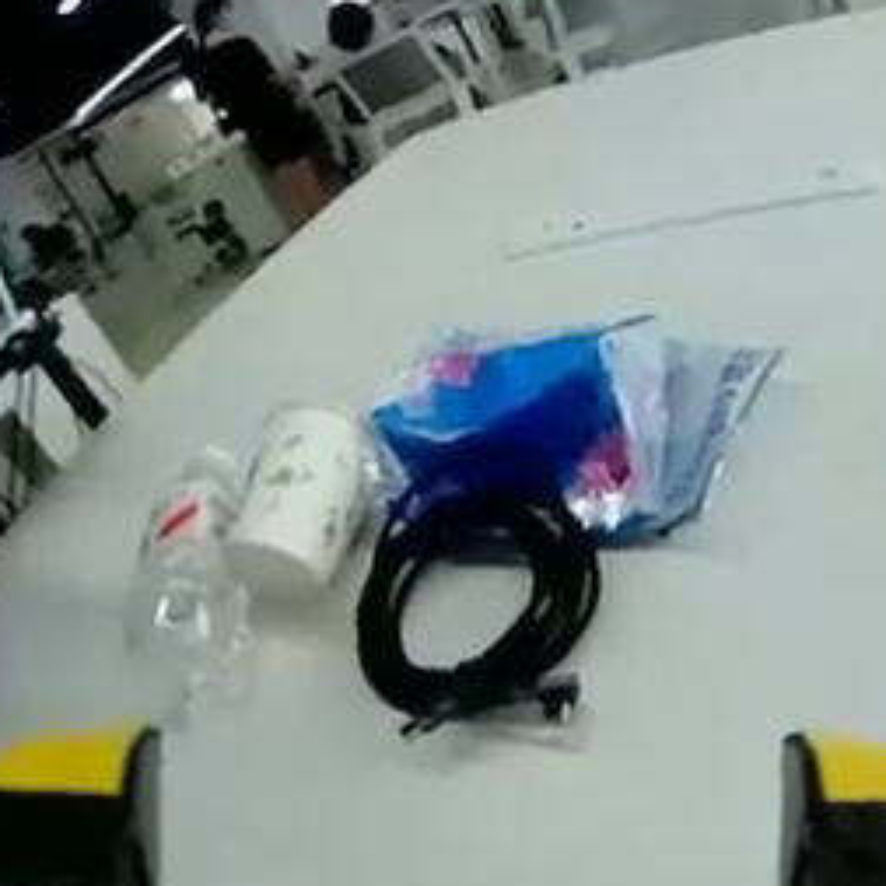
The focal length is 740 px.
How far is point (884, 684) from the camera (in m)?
0.184
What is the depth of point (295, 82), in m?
3.373
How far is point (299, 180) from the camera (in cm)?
359.0
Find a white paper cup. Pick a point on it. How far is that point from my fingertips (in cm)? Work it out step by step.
Where the fingertips would meet: at (522, 717), depth ≈ 12.8 cm
White paper cup: at (295, 530), depth ≈ 31.6 cm
Forward = object depth - fingertip depth = 31.6 - 12.8 = 18.8 cm
Right of the fingertips ≈ -8.4 cm
Down from the fingertips ≈ -0.6 cm
Straight-line distance = sqrt(forward^2 + right^2 + down^2) = sqrt(18.8^2 + (-8.4)^2 + (-0.6)^2) = 20.6 cm
